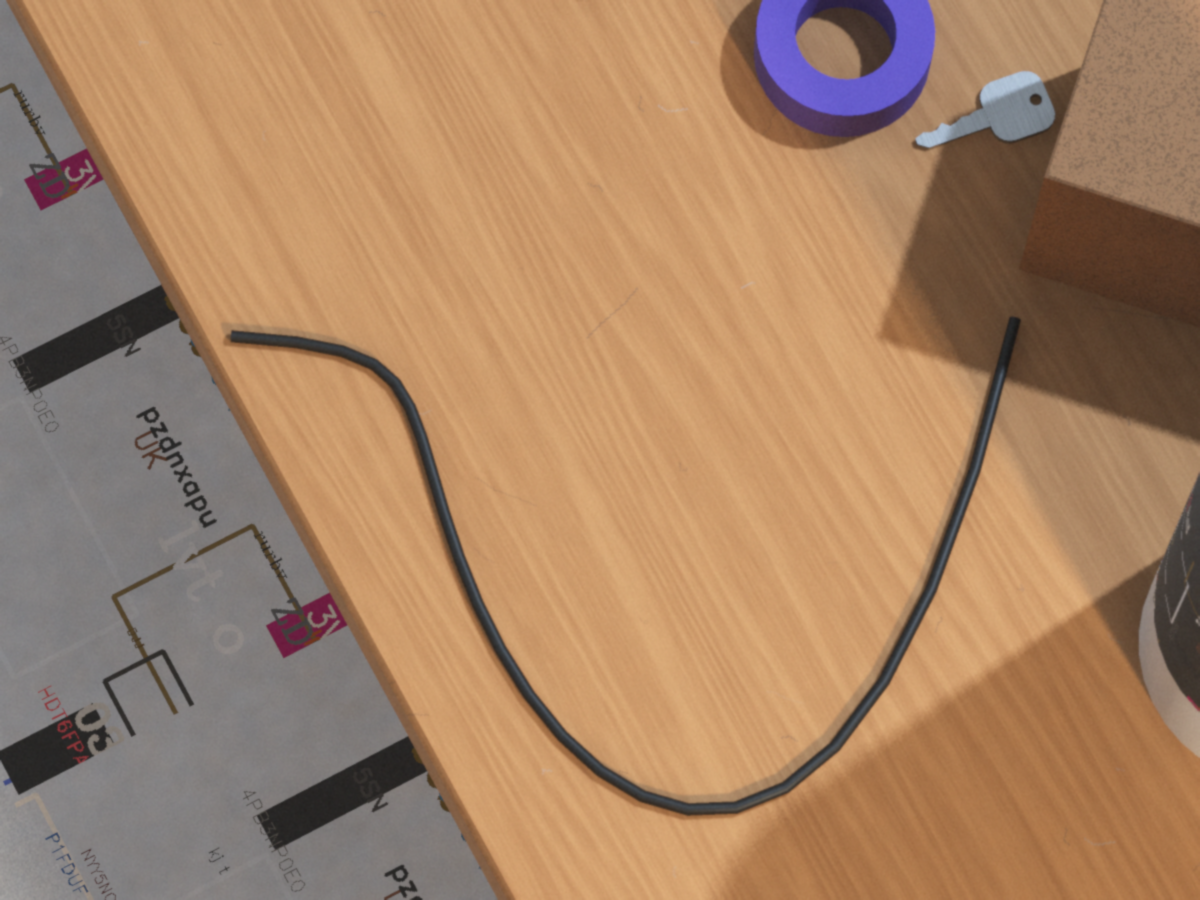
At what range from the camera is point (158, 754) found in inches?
88.19

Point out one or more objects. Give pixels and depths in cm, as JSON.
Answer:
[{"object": "key", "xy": [1001, 113], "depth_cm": 166.3}]

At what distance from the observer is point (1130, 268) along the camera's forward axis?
1617mm

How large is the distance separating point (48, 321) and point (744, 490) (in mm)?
731

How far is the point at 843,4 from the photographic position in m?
1.67

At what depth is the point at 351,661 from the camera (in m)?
2.25

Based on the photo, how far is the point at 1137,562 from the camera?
162.3cm

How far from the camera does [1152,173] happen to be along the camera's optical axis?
5.149 ft

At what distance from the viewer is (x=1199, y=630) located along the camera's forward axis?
151.4 centimetres

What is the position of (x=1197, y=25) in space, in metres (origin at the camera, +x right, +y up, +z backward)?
(0.180, 0.128, -1.584)

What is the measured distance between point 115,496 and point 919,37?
710 millimetres

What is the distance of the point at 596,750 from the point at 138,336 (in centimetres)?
73.5

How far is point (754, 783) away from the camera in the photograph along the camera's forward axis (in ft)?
5.25

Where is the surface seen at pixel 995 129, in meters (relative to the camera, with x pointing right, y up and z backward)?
(0.125, 0.101, -1.661)

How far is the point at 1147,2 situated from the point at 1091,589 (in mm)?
182
